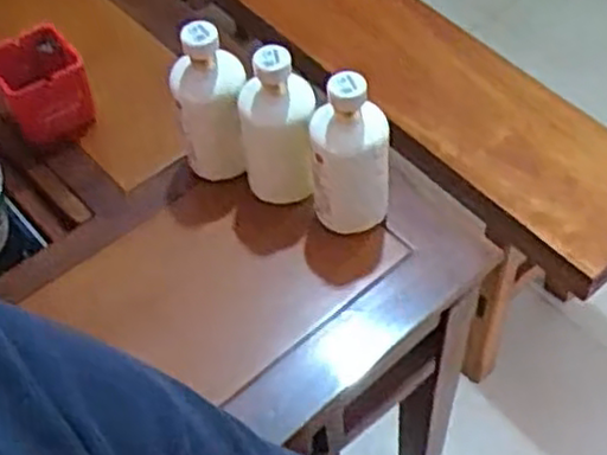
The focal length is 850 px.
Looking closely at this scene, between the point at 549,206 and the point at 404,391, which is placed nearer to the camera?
the point at 404,391

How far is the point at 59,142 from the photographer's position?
3.476ft

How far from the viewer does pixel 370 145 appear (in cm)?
84.9

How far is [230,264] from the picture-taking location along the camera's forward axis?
963mm

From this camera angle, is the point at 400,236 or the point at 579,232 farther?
the point at 579,232

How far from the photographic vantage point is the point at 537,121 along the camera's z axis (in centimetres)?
146.6

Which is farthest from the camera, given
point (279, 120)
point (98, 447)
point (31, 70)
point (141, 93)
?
point (141, 93)

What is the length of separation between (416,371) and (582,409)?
89.6 cm

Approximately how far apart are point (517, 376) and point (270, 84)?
3.813 feet

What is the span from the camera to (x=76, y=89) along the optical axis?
39.64 inches

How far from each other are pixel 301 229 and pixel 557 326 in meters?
1.000

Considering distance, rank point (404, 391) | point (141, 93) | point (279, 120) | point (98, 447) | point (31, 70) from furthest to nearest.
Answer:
point (141, 93) → point (31, 70) → point (404, 391) → point (279, 120) → point (98, 447)

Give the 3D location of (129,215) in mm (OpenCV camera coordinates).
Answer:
(-206, -15, 1020)

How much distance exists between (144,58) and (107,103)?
10.2 centimetres

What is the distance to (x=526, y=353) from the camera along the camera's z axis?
180.7 centimetres

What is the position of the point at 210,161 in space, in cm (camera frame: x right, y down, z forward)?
(-10.9, -7.8, 100.6)

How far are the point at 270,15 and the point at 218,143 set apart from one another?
3.456ft

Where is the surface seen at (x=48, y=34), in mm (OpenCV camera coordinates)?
(-316, -238, 1064)

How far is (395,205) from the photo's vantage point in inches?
38.47

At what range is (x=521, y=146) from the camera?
4.665ft

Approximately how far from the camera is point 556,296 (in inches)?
69.46

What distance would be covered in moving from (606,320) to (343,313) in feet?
3.321

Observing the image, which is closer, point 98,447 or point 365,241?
point 98,447
